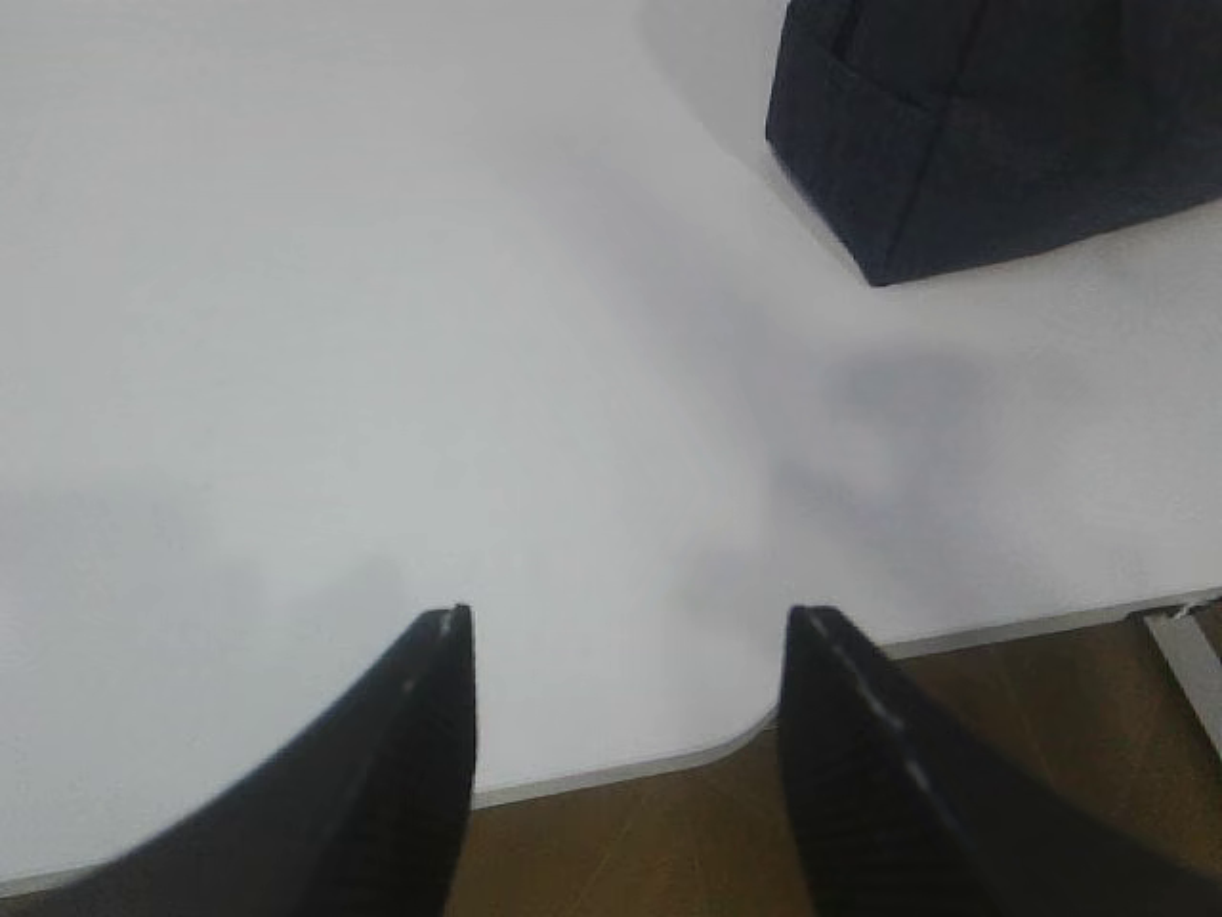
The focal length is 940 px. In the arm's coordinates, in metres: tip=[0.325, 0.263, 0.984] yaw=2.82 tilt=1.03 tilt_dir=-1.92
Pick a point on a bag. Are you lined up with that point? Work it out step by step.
Bag: pixel (961, 134)
Going straight down, the gripper lands: below the picture
Offset right in the picture ≈ 0.147 m
Offset up in the picture ≈ 0.300 m
Picture right, in the arm's axes = (cos(yaw), sin(yaw)) = (cos(2.82), sin(2.82)) = (-0.949, 0.316)
Picture up, in the arm's axes = (-sin(yaw), cos(yaw)) = (-0.316, -0.949)
Move = offset right × picture right + offset up × picture up = 0.147 × (-0.949, 0.316) + 0.300 × (-0.316, -0.949) = (-0.234, -0.238) m
Target = tip + move = (0.325, 0.263) + (-0.234, -0.238) = (0.091, 0.025) m
Length of the move = √((-0.234)² + (-0.238)²) = 0.334 m
Lined up (within 0.02 m)? 0.334 ≥ 0.02, so no
